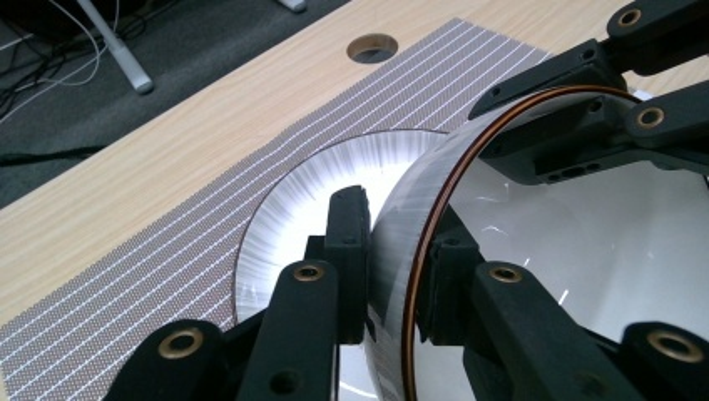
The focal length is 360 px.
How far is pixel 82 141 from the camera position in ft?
4.313

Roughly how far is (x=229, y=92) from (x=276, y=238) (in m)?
0.185

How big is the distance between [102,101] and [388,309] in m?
1.756

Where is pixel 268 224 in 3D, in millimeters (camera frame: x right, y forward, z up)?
(-52, 220, -14)

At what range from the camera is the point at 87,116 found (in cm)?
139.6

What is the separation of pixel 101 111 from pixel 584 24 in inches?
63.84

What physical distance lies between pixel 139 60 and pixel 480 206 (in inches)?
72.84

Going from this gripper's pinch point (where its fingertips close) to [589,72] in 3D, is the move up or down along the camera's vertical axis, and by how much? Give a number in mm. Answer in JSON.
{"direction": "up", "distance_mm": 42}

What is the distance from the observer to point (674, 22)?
89 mm

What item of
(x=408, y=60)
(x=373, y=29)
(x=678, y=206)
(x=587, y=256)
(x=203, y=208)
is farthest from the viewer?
(x=373, y=29)

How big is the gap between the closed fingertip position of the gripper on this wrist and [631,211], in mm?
87

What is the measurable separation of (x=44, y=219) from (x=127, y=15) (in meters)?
1.904

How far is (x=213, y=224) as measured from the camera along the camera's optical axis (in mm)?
255

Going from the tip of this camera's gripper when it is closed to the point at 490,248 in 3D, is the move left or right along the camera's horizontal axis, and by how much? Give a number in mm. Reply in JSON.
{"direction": "right", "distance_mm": 44}

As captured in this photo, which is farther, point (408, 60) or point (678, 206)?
point (408, 60)

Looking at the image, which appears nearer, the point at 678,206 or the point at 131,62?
the point at 678,206

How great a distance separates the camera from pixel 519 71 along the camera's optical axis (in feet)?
1.000

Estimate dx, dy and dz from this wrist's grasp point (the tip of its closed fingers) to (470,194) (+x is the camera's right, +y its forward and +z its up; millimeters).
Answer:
(35, 25, 10)

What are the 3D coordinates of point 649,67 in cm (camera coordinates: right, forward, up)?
(8.2, 10.1, 3.7)

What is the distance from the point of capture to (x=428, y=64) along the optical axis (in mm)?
325

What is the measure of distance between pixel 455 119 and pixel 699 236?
0.187 meters

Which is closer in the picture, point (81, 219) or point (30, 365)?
point (30, 365)

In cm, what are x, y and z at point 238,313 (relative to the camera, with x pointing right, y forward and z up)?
(-5.9, 18.4, -5.7)

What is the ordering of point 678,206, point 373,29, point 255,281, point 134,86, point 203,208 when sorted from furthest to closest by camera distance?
point 134,86 > point 373,29 > point 203,208 > point 255,281 > point 678,206

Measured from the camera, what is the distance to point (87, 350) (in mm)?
215

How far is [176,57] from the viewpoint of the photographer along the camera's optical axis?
5.124 feet

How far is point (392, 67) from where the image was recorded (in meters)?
0.328
